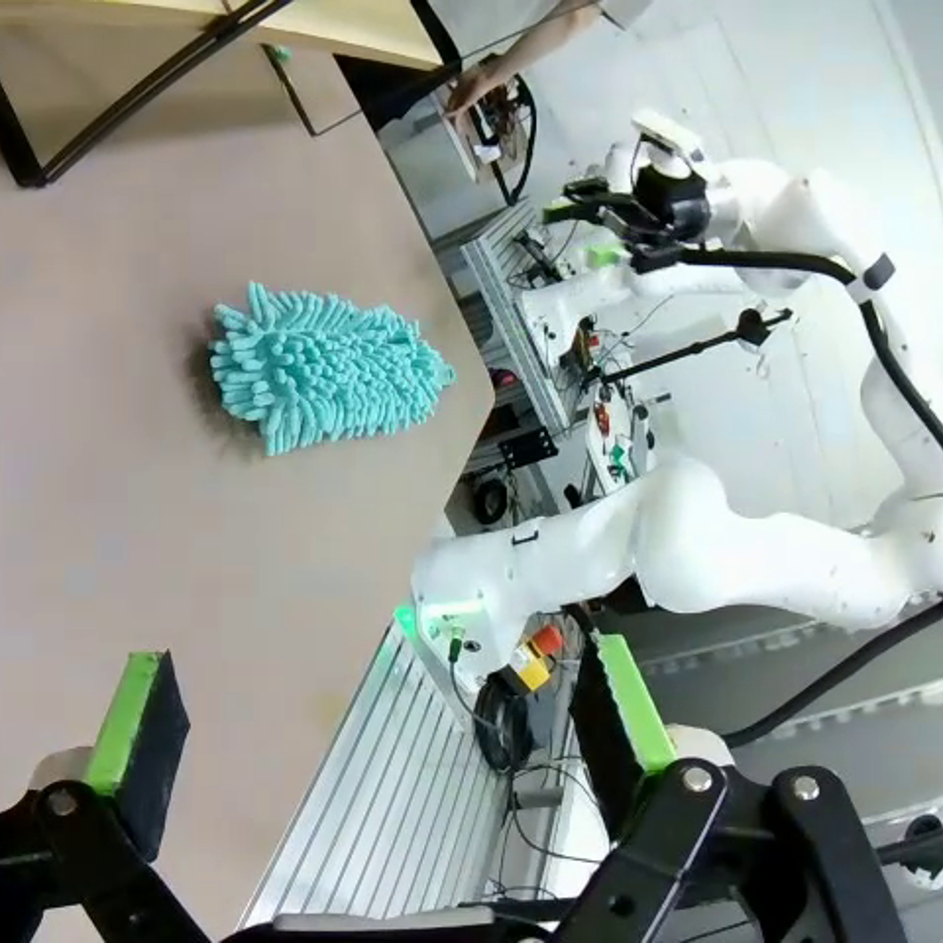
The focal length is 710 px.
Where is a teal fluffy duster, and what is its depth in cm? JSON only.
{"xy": [315, 368], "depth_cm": 49.3}
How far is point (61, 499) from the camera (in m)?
0.333
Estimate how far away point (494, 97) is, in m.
1.890
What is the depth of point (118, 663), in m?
0.336
